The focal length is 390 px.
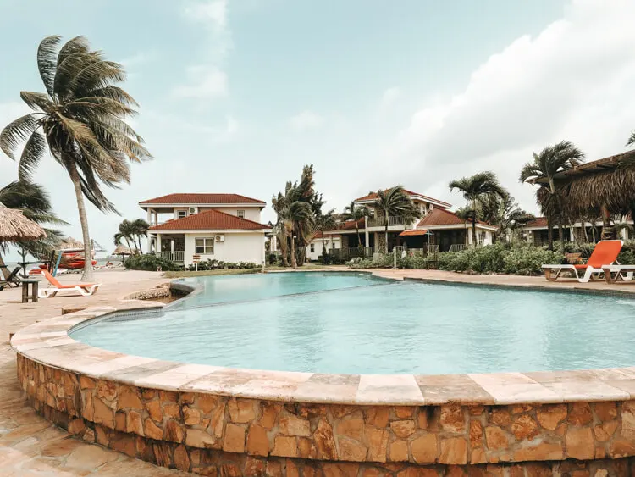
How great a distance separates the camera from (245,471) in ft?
7.58

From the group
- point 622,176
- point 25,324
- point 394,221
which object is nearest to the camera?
point 25,324

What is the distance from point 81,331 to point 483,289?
1074cm

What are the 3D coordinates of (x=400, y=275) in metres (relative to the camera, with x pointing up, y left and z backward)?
(-1.63, -3.64, -16.89)

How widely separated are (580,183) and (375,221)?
61.7 ft

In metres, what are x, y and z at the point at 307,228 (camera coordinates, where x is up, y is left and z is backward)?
(0.78, 0.74, -29.58)

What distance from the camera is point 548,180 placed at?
58.6ft

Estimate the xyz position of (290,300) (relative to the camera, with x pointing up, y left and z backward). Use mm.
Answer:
(-1685, 727, -10555)

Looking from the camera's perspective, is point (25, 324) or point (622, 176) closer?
point (25, 324)

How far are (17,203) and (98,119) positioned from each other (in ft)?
28.6

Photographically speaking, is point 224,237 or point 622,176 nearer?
point 622,176

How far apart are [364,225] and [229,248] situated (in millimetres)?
13195

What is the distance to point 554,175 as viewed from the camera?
55.0ft

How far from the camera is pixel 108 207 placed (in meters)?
18.1

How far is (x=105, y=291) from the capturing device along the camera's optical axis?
41.3ft

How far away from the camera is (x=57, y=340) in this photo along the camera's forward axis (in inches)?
150

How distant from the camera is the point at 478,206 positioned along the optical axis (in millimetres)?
26609

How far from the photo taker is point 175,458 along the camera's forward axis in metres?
2.45

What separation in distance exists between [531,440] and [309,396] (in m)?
1.22

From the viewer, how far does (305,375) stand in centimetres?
253

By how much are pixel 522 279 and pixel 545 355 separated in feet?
28.5

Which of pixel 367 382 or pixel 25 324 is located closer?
pixel 367 382

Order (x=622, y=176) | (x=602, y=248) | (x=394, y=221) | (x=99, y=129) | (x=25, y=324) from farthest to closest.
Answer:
(x=394, y=221), (x=99, y=129), (x=622, y=176), (x=602, y=248), (x=25, y=324)
